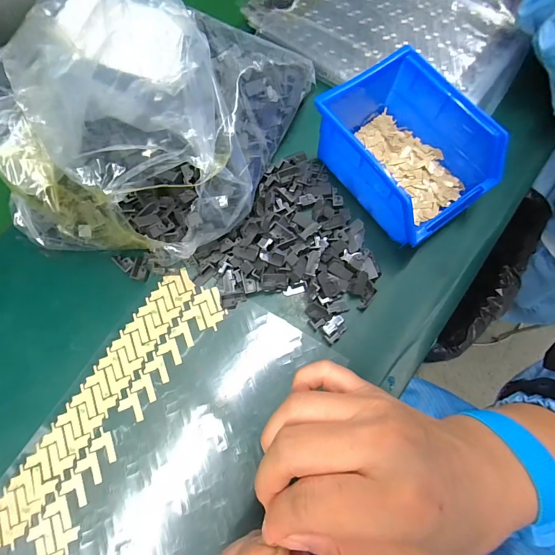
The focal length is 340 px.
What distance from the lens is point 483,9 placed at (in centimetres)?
38.5

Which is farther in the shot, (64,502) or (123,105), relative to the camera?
(64,502)

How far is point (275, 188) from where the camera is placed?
31.3cm

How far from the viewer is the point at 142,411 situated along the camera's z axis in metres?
0.267

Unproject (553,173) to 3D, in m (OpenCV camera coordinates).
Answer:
(0.404, -0.153, 0.501)

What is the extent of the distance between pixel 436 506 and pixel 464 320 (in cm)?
37.9

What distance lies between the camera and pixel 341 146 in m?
0.291

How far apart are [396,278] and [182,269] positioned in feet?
0.634

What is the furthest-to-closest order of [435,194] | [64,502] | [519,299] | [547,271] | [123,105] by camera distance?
[519,299], [547,271], [435,194], [64,502], [123,105]

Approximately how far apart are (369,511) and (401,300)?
0.206m

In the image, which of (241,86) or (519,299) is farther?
(519,299)

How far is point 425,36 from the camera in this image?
378mm

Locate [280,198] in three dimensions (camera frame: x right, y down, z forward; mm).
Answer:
(3, -70, 305)

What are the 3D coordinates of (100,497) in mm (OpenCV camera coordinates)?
(-130, 162, 251)

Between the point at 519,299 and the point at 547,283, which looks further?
the point at 519,299

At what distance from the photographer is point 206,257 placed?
297mm

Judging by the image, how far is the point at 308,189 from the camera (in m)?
0.327

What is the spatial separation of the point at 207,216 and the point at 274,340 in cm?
11.9

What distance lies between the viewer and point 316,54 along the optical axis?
0.361 metres

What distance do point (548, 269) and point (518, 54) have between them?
320mm

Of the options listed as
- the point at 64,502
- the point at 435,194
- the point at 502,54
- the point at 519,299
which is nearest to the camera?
the point at 64,502

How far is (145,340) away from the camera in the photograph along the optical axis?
283mm

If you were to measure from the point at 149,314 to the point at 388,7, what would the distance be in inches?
16.63
